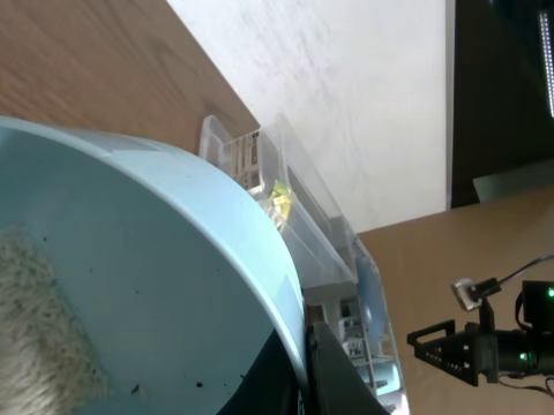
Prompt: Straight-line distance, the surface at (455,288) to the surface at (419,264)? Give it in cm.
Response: Looks like 70.1 centimeters.

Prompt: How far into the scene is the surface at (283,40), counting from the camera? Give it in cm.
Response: It's roughly 56.3 centimeters from the lens.

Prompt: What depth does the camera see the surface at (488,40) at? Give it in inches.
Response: Close to 23.7 inches.

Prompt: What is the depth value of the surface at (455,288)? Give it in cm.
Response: Depth: 51.1 centimeters.

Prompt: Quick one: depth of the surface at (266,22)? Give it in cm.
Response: Looks like 53.3 centimeters.

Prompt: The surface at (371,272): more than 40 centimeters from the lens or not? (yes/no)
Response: Yes.

